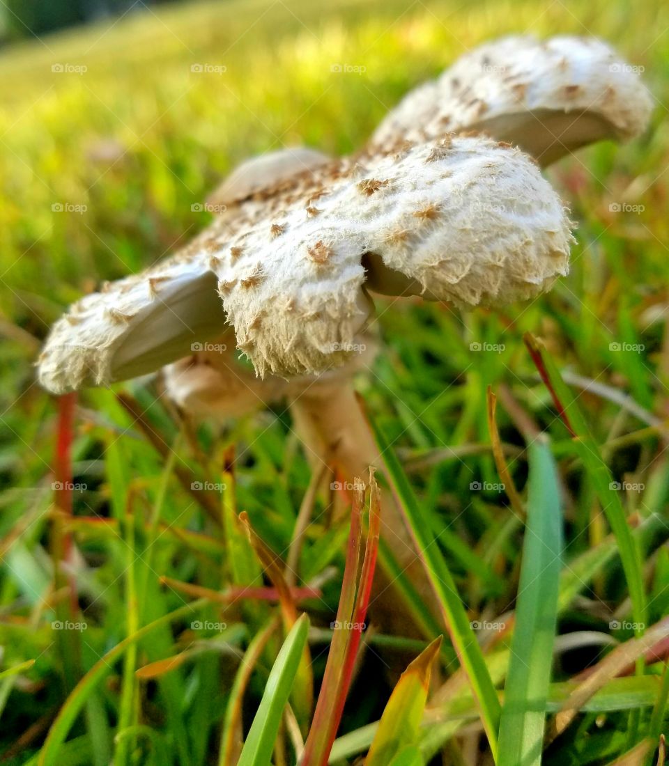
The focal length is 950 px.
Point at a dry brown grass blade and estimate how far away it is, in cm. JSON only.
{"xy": [501, 457], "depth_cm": 16.4}
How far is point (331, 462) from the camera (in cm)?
19.6
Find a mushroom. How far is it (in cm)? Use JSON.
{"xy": [333, 268], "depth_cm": 13.6}
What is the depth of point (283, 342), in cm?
13.7
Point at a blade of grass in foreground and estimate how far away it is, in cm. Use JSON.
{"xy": [444, 594], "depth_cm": 14.4}
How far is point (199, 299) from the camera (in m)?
0.162
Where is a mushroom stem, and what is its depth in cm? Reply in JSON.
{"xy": [352, 462], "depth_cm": 19.8}
